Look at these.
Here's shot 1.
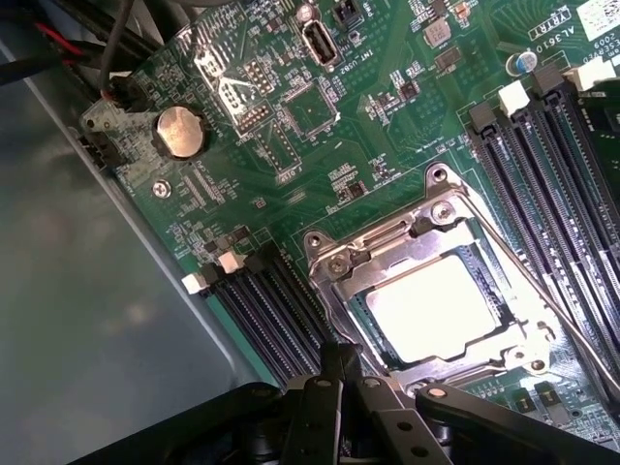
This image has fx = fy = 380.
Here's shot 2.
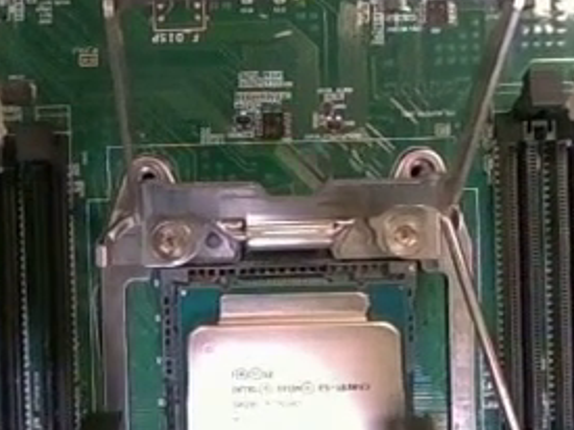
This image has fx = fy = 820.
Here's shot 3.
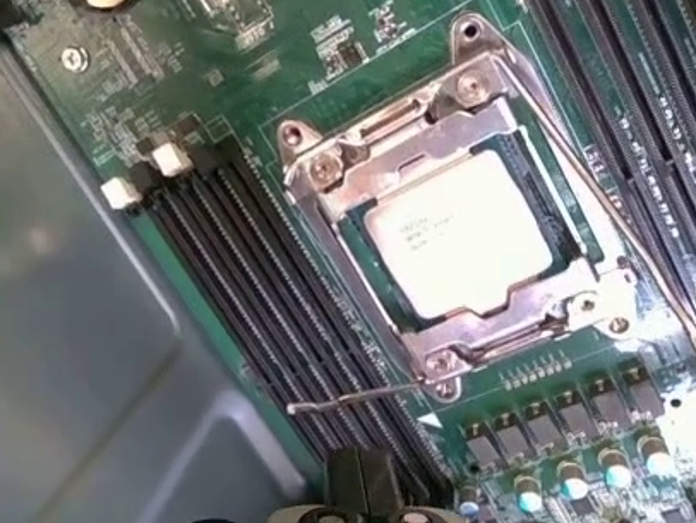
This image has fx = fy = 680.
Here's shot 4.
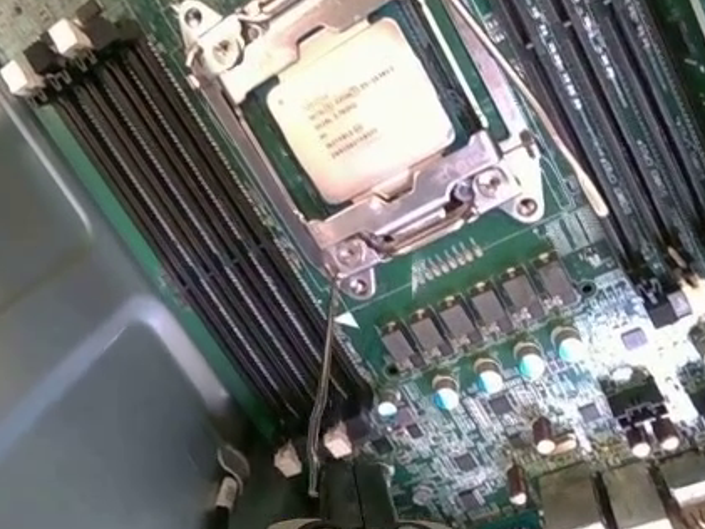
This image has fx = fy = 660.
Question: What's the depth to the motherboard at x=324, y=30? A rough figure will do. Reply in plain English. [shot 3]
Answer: The camera sees the motherboard at x=324, y=30 at a depth of 18 centimeters.

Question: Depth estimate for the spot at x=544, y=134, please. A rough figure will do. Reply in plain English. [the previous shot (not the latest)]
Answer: The distance between the camera and the spot at x=544, y=134 comes out to 18 centimeters.

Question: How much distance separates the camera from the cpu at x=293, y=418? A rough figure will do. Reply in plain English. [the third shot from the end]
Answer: The image puts the cpu at x=293, y=418 at a depth of 16 centimeters.

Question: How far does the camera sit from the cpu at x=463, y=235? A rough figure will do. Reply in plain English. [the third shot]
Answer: Along the camera's viewing axis, the cpu at x=463, y=235 is 19 centimeters out.

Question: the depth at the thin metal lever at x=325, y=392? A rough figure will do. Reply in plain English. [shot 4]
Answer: The estimated depth of the thin metal lever at x=325, y=392 from the camera is 22 centimeters.

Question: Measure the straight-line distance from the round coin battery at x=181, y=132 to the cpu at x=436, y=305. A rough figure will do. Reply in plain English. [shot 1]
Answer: The distance from the round coin battery at x=181, y=132 to the cpu at x=436, y=305 is 12 centimeters.

